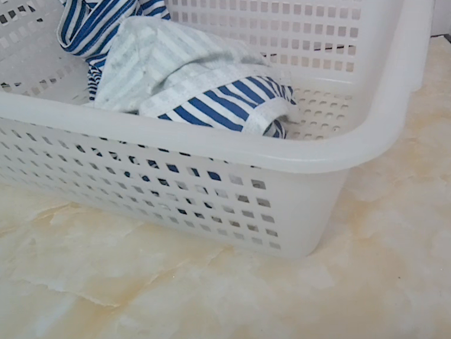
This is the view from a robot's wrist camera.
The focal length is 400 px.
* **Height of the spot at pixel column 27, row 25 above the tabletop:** 2.6 inches
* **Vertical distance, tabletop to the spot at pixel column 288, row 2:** 2.6 inches
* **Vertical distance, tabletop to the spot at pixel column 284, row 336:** 0.0 inches
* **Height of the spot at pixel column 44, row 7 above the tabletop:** 2.8 inches
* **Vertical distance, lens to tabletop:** 7.3 inches
